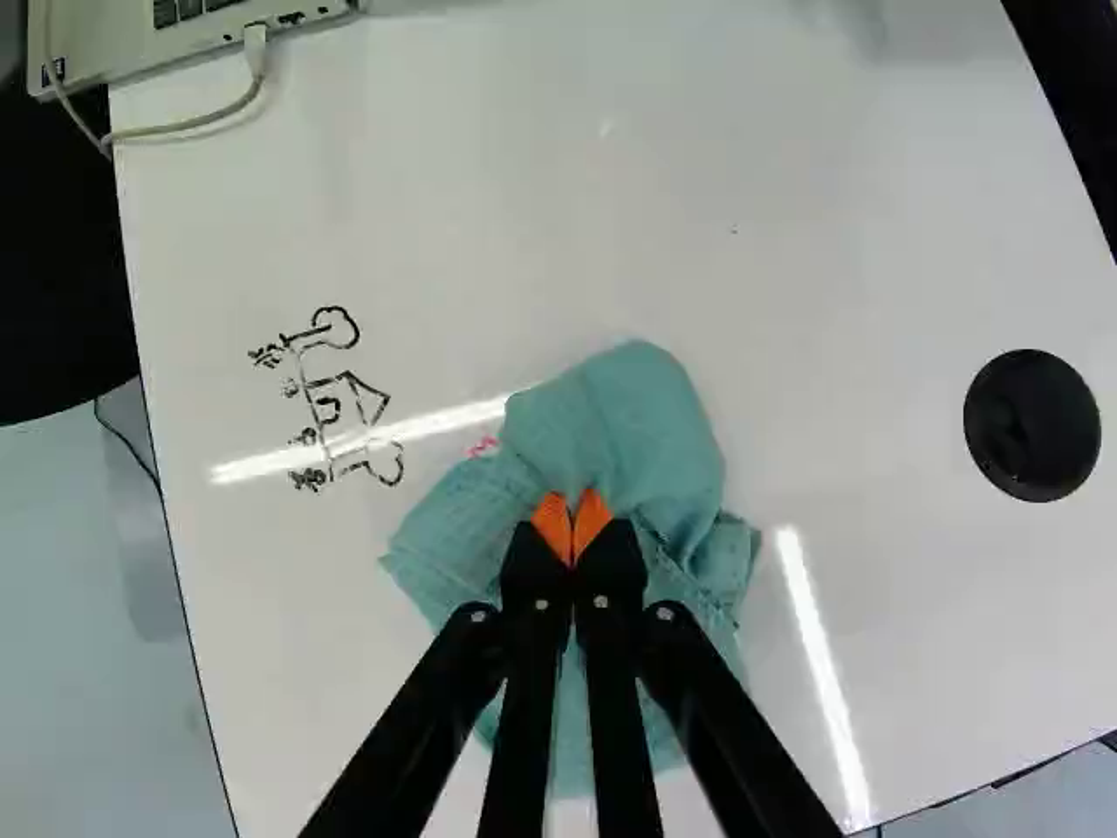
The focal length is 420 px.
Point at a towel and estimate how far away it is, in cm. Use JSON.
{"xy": [630, 428], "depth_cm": 20.6}
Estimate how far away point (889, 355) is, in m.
0.245
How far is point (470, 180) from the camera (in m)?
0.250
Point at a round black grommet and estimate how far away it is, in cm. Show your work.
Position in the image: (1032, 425)
Edge pixels: (1032, 350), (1032, 501)
Apparent span = 501 - 350 = 151 px
Actual span: about 9.1 cm
Distance from the camera = focal length * actual span / apparent span = 420 * 9.1 / 151 = 25.3 cm
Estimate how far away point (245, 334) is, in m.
0.240
